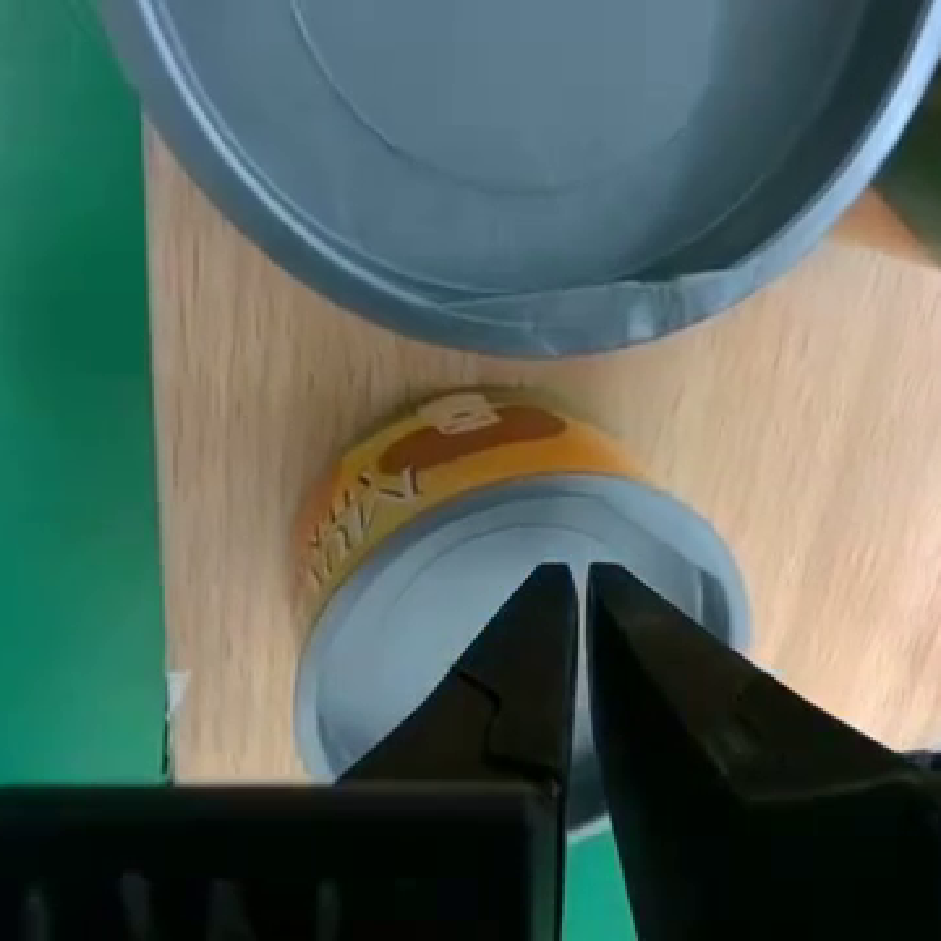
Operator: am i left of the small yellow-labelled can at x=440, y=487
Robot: Nope.
